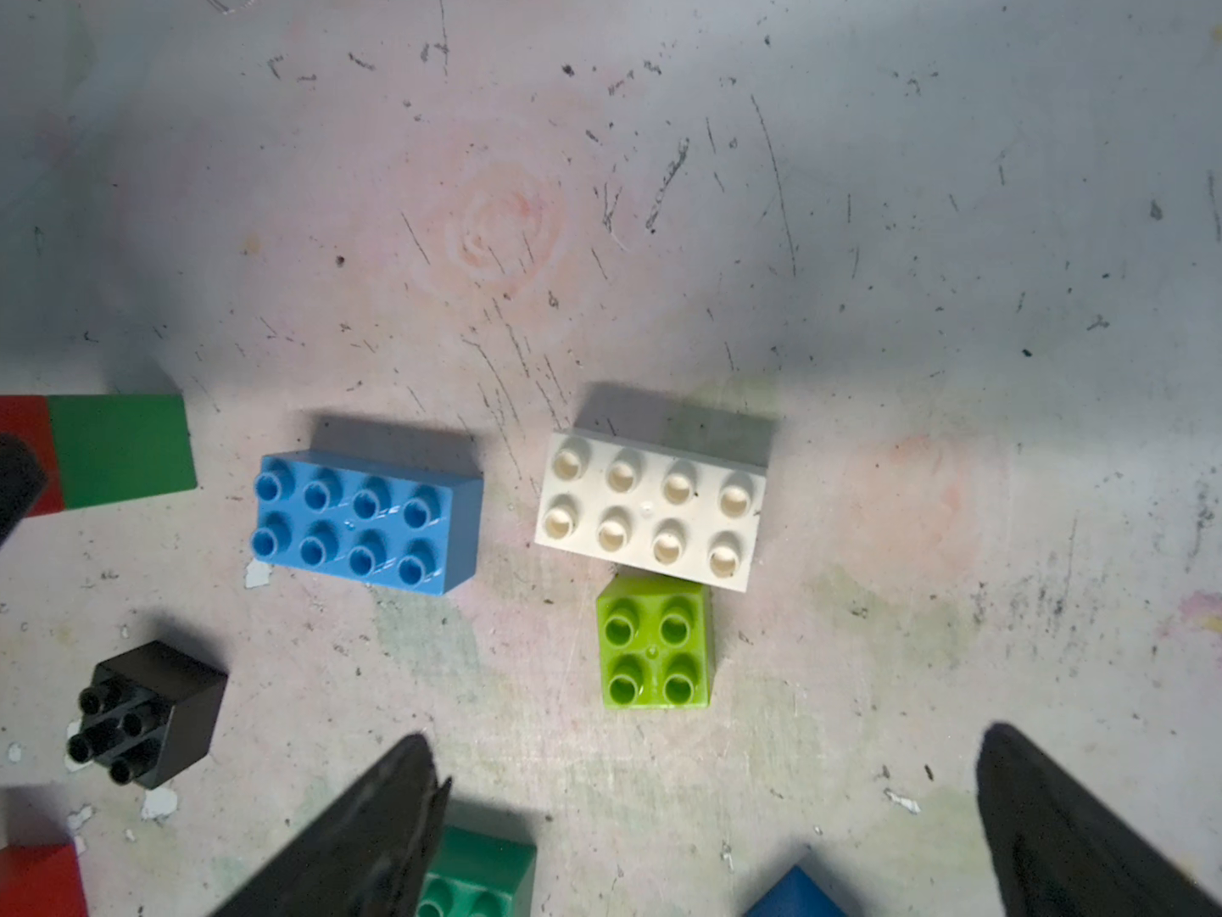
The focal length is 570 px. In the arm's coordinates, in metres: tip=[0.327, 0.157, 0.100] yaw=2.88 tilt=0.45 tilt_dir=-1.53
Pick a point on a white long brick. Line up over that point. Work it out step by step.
White long brick: at (652, 506)
Where the gripper would land: (737, 586)
Gap right in the picture ≈ -0.023 m
Gap up in the picture ≈ 0.026 m
Picture right, in the arm's axes = (cos(yaw), sin(yaw)) = (cos(2.88), sin(2.88)) = (-0.966, 0.259)
Picture up, in the arm's axes = (-sin(yaw), cos(yaw)) = (-0.259, -0.966)
Move = gap right × picture right + gap up × picture up = -0.023 × (-0.966, 0.259) + 0.026 × (-0.259, -0.966) = (0.015, -0.031) m
New position = tip + move = (0.327, 0.157) + (0.015, -0.031) = (0.342, 0.126) m
Length of the move = √(0.015² + (-0.031)²) = 0.034 m
Lined up before the move (within 0.02 m)? 0.034 ≥ 0.02, so no
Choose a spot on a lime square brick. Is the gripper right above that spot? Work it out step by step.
Lime square brick: at (655, 649)
Where the gripper would land: (737, 586)
Gap right in the picture ≈ -0.022 m
Gap up in the picture ≈ -0.013 m
Picture right, in the arm's axes = (cos(yaw), sin(yaw)) = (cos(2.88), sin(2.88)) = (-0.966, 0.259)
Picture up, in the arm's axes = (-sin(yaw), cos(yaw)) = (-0.259, -0.966)
Move = gap right × picture right + gap up × picture up = -0.022 × (-0.966, 0.259) + (-0.013) × (-0.259, -0.966) = (0.025, 0.007) m
New position = tip + move = (0.327, 0.157) + (0.025, 0.007) = (0.352, 0.164) m
Length of the move = √(0.025² + 0.007²) = 0.026 m
Lined up (within 0.02 m)? 0.026 ≥ 0.02, so no
